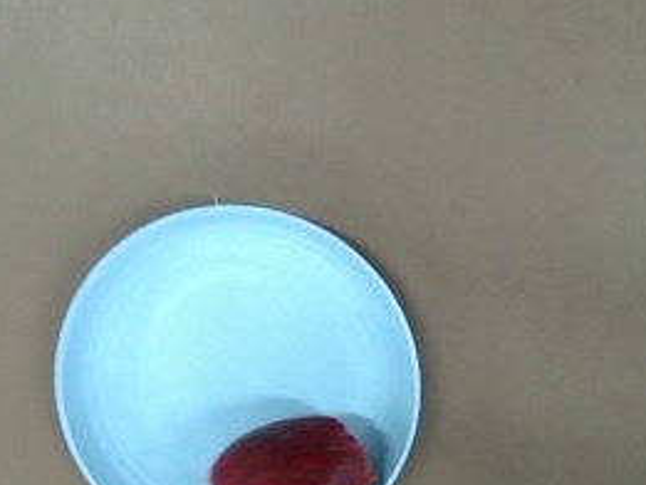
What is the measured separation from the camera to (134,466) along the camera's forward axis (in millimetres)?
537

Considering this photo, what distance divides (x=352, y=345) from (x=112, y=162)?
16.7cm

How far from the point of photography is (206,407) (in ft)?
1.759

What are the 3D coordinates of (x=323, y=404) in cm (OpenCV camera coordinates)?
(-0.1, 9.0, 53.2)

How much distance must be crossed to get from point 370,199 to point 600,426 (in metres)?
0.178

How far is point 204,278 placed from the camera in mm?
528

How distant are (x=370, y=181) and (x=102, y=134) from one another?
149mm

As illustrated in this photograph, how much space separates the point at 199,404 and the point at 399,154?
0.178m

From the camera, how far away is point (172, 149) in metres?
0.527

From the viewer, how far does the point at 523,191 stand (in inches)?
20.52

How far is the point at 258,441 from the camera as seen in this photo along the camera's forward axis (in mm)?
483

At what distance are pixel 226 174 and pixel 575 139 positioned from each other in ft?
0.611

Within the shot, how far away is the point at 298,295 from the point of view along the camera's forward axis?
1.728 ft

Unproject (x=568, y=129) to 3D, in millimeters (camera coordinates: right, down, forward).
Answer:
(127, -59, 517)

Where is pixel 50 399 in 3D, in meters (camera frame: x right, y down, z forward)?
(-0.159, 0.092, 0.546)

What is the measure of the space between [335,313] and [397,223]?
0.059m

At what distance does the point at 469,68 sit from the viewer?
515 mm

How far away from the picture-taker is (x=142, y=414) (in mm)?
537
